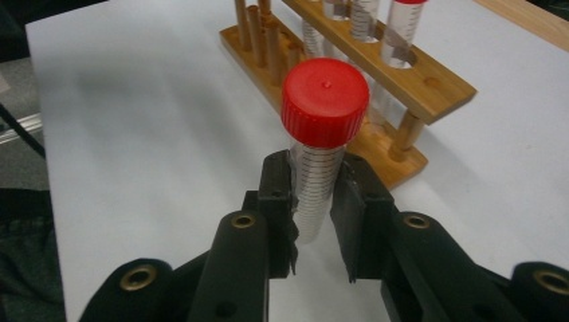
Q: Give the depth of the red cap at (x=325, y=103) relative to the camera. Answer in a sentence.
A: It's roughly 0.056 m from the lens.
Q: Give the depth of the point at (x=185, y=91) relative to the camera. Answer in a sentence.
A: It's roughly 0.289 m from the lens.
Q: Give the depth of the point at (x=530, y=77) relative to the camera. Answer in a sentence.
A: It's roughly 0.288 m from the lens.
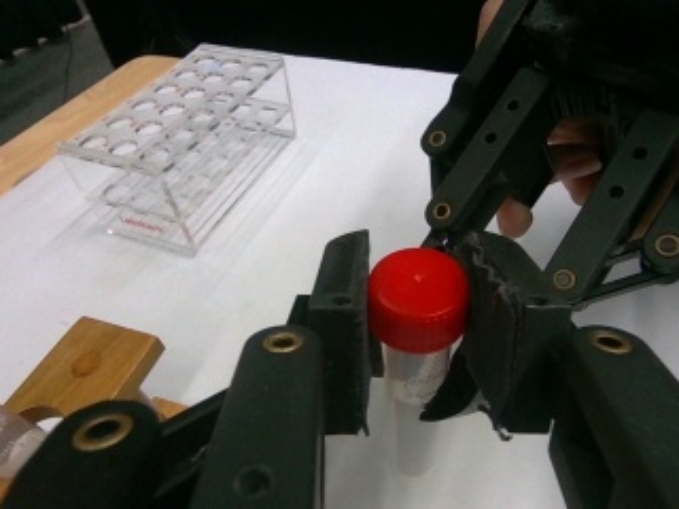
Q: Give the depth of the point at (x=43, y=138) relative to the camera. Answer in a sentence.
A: It's roughly 0.484 m from the lens.
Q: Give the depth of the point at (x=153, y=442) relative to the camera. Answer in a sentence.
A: It's roughly 0.058 m from the lens.
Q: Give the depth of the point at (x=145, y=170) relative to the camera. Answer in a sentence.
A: It's roughly 0.276 m from the lens.
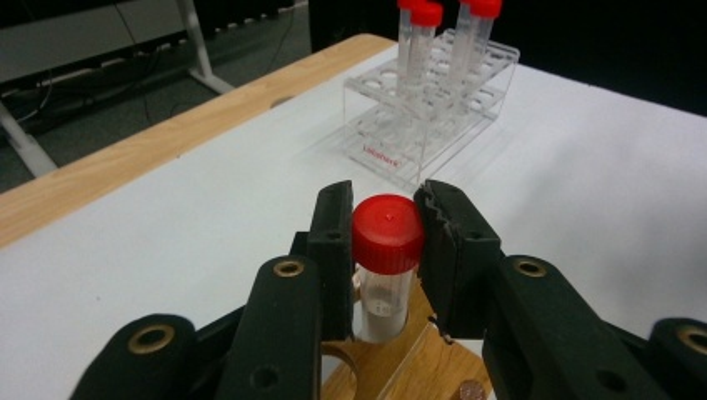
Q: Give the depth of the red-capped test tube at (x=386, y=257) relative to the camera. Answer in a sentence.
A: It's roughly 0.084 m from the lens.
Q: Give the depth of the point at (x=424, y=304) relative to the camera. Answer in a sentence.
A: It's roughly 0.132 m from the lens.
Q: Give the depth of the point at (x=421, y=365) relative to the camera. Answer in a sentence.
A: It's roughly 0.185 m from the lens.
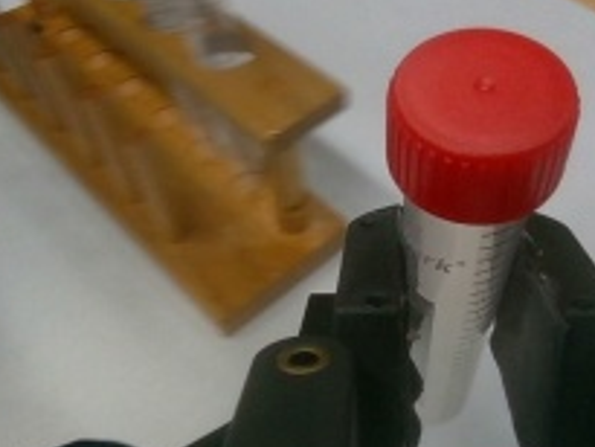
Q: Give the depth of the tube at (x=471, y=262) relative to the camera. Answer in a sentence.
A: It's roughly 0.077 m from the lens.
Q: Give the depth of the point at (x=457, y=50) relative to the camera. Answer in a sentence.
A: It's roughly 0.068 m from the lens.
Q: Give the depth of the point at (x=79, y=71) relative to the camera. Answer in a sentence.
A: It's roughly 0.339 m from the lens.
